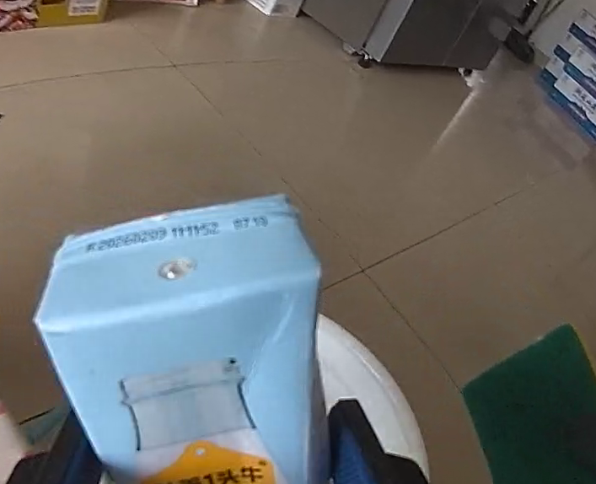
(1) hey which is further back, the spot at pixel column 201, row 155 or the spot at pixel column 76, row 359
Use a full sentence.
Solution: For the spot at pixel column 201, row 155 versus the spot at pixel column 76, row 359, the deeper object is the spot at pixel column 201, row 155.
(2) How far off is the spot at pixel column 112, row 337 from whoever took this picture in m? A rough figure will do. Use a full sentence.
Solution: The camera is separated from the spot at pixel column 112, row 337 by 0.08 metres.
(3) Hey, which is nearer the camera, the spot at pixel column 158, row 438 or the spot at pixel column 331, row 324? Use a full sentence.
Solution: Between the spot at pixel column 331, row 324 and the spot at pixel column 158, row 438, the nearer to the camera turns out to be the spot at pixel column 158, row 438.
(4) Say the depth of the spot at pixel column 438, row 180. Give it in m. A rough figure will do. Use a full sentence.
Solution: Relative to the camera, the spot at pixel column 438, row 180 sits at a depth of 1.20 metres.
